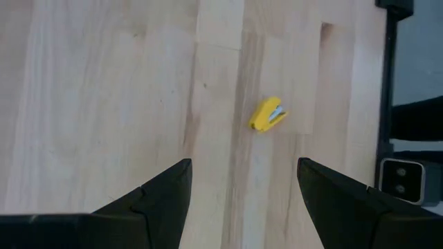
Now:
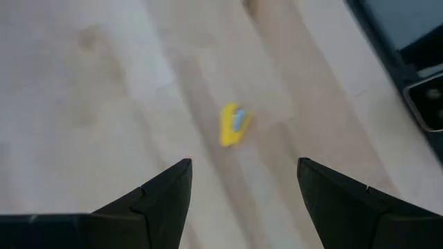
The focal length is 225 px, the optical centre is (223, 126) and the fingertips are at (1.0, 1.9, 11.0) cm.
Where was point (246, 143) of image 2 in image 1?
[267, 135]
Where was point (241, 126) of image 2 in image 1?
[274, 120]
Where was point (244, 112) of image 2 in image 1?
[281, 110]
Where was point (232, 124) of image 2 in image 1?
[271, 114]
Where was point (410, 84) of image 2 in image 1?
[388, 157]
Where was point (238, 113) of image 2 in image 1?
[277, 108]
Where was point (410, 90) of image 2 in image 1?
[386, 163]
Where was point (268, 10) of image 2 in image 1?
[334, 44]
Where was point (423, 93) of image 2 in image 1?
[395, 170]
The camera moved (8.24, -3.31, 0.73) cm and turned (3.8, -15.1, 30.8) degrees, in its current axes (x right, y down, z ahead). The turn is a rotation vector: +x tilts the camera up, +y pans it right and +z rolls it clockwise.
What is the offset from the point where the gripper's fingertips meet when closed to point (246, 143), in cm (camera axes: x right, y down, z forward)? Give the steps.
Match in image 1: (267, 135)
Lens distortion: small
With the camera's turn undone = (267, 135) rotated by (-3.8, 15.1, -30.8) degrees = (333, 108)
Disparity in x = 333 - 246 = 87 px
Pixels from centre = 333 - 223 = 110 px
Depth = (focal length * move right - pixels from centre * move ahead) / disparity = (225 * 8.24 - 110 * 0.73) / 87 = (1854 - 80.3) / 87 = 1773.7 / 87 = 20.4 cm
Right of the camera = (x - centre x) * depth / focal length = (246 - 223) * 20.4 / 225 = 2.1 cm
Down from the camera = (y - centre y) * depth / focal length = (143 - 126) * 20.4 / 225 = 1.5 cm
From the fingertips = (right, down, depth) - fingertips = (2.1, 1.5, 20.4) - (1.0, 1.9, 11.0) = (1.1, -0.4, 9.4) cm
Would the fingertips close on that exact spot? no
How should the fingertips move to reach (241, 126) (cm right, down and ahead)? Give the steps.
Match in image 1: (274, 120)
Lens distortion: small
With the camera's turn undone = (274, 120) rotated by (-3.8, 15.1, -30.8) degrees = (331, 90)
Disparity in x = 331 - 241 = 90 px
Pixels from centre = 331 - 223 = 108 px
Depth = (focal length * move right - pixels from centre * move ahead) / disparity = (225 * 8.24 - 108 * 0.73) / 90 = (1854 - 78.84) / 90 = 1775.16 / 90 = 19.7 cm
Right of the camera = (x - centre x) * depth / focal length = (241 - 223) * 19.7 / 225 = 1.6 cm
Down from the camera = (y - centre y) * depth / focal length = (126 - 126) * 19.7 / 225 = 0.0 cm
From the fingertips = (right, down, depth) - fingertips = (1.6, 0.0, 19.7) - (1.0, 1.9, 11.0) = (0.6, -1.9, 8.7) cm
Would the fingertips close on that exact spot? no
